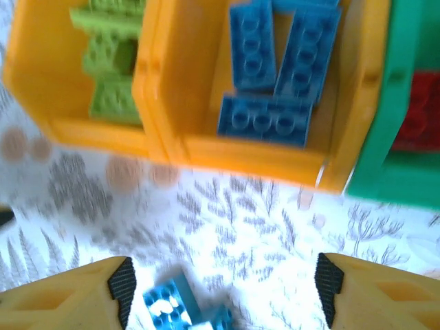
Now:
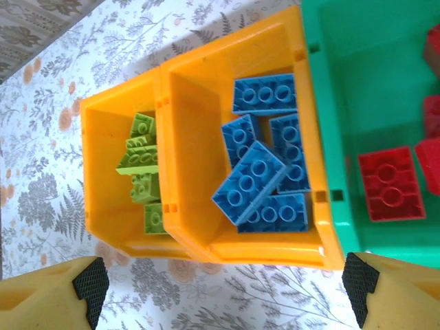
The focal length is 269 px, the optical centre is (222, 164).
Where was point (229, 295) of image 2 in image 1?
[177, 214]
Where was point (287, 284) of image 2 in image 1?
[253, 210]
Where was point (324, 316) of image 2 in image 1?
[286, 250]
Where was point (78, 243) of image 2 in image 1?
out of view
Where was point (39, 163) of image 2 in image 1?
out of view
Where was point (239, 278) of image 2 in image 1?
[196, 194]
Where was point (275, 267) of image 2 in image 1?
[244, 188]
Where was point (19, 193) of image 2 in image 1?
out of view
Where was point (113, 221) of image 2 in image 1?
[46, 86]
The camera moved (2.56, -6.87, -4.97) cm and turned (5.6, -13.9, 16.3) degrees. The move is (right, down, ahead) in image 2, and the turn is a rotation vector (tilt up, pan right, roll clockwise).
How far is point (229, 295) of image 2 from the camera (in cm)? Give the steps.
Same point in image 1: (177, 214)
Lens distortion: small
With the camera's turn undone = (177, 214) rotated by (-5.6, 13.9, -16.3) degrees = (262, 243)
Shift in y = 243 − 295 = -52 px
Pixels from centre = 243 − 164 = 79 px
Depth = (focal length × move down − pixels from centre × move ahead) ÷ shift = (269 × (-6.87) − 79 × (-4.97)) ÷ (-52) = (-1848.03 − (-392.63)) ÷ (-52) = -1455.4 ÷ (-52) = 28.0 cm
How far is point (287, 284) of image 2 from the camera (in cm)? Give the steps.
Same point in image 1: (253, 210)
Lens distortion: small
With the camera's turn undone = (253, 210) rotated by (-5.6, 13.9, -16.3) degrees = (340, 220)
Shift in y = 220 − 284 = -64 px
Pixels from centre = 220 − 164 = 56 px
Depth = (focal length × move down − pixels from centre × move ahead) ÷ shift = (269 × (-6.87) − 56 × (-4.97)) ÷ (-64) = (-1848.03 − (-278.32)) ÷ (-64) = -1569.71 ÷ (-64) = 24.5 cm
